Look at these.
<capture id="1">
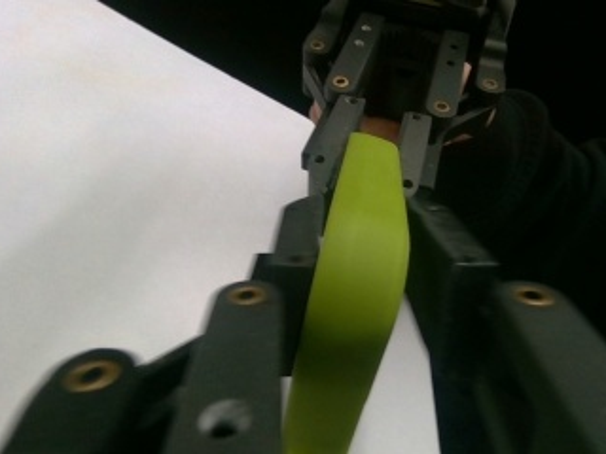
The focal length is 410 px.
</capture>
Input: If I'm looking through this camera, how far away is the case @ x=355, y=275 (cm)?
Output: 8
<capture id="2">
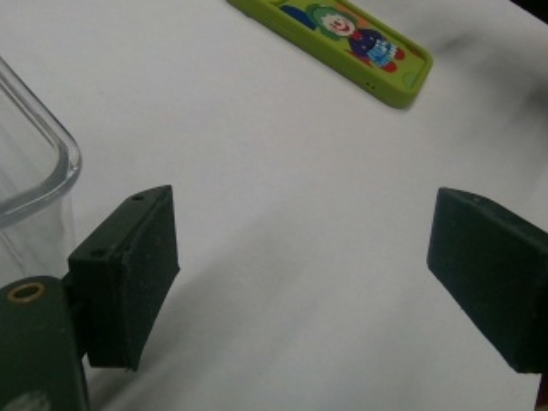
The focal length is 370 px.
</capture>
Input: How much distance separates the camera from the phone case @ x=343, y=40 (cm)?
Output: 25
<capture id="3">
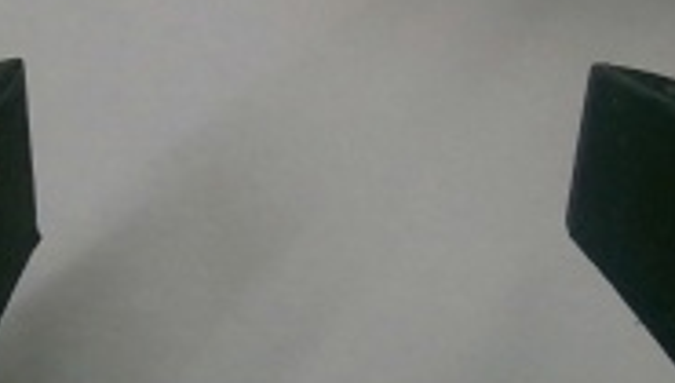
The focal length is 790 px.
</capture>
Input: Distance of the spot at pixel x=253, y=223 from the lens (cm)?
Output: 15
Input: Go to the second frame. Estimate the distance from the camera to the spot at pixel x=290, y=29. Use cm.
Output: 24
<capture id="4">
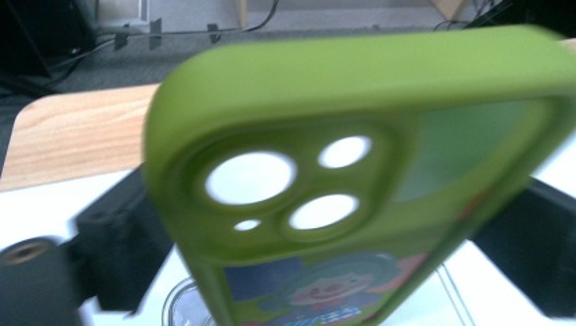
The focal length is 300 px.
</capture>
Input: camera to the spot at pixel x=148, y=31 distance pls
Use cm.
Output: 123
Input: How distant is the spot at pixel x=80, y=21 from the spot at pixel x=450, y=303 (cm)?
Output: 133
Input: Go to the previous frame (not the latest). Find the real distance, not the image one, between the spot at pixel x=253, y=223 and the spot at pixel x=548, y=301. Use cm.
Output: 7
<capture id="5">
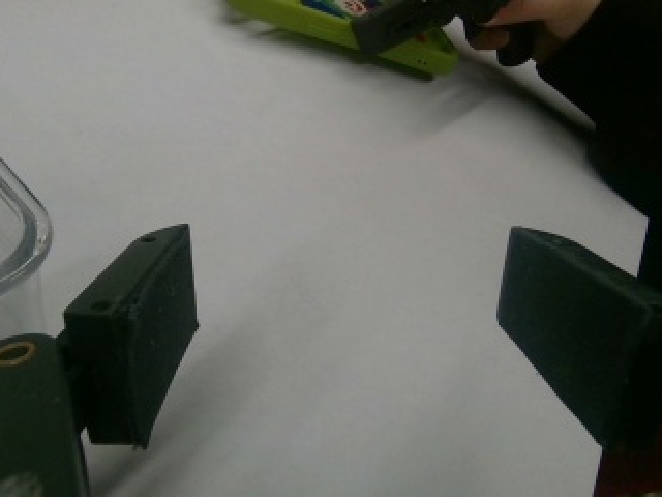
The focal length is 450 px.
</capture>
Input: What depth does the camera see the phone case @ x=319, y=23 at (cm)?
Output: 26
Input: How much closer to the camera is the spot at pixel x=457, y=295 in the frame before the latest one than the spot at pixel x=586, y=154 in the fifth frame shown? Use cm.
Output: 16
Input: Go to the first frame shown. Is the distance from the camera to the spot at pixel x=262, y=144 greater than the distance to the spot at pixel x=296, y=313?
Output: yes
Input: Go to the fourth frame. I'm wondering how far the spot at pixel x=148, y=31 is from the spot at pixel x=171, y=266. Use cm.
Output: 133
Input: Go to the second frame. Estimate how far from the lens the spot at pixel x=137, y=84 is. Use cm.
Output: 18
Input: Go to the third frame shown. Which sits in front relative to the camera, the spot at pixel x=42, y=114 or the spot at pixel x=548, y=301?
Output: spot at pixel x=42, y=114
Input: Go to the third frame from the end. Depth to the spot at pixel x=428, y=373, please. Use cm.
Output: 16
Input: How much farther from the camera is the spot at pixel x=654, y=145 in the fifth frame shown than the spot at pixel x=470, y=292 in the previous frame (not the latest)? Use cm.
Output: 12
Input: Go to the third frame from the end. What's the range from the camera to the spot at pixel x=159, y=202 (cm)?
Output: 15
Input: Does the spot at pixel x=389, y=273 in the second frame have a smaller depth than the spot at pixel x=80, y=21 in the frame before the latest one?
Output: yes
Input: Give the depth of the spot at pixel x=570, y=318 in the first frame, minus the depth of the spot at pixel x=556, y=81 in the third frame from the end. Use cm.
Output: -15
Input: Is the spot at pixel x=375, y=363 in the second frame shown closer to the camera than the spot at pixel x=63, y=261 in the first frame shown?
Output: yes
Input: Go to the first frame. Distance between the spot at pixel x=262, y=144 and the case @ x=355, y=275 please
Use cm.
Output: 34
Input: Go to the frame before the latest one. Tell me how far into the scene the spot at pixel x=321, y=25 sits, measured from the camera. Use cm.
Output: 139
